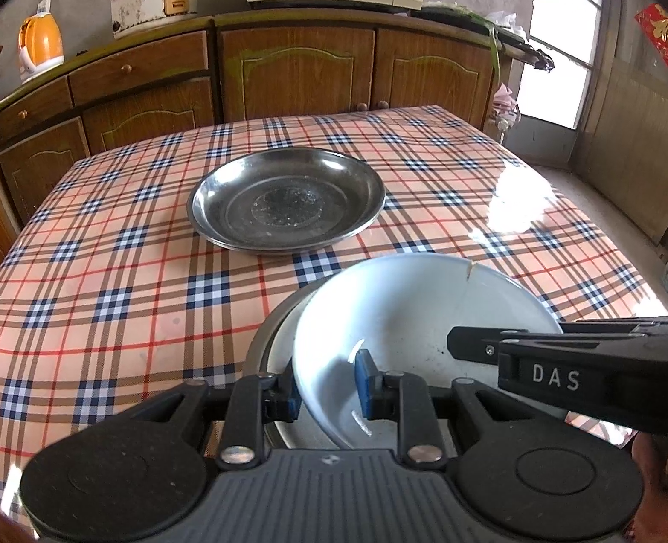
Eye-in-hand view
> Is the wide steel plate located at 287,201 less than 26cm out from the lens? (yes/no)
no
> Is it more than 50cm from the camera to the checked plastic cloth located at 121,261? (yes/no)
no
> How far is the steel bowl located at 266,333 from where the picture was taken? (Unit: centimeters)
It's about 17.7cm away.
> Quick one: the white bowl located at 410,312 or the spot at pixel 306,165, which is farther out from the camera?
The spot at pixel 306,165 sits farther back.
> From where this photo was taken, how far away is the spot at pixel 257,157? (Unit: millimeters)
Close to 387mm.
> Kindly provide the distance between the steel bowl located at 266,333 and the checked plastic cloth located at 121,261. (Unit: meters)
I'd say 0.215m.
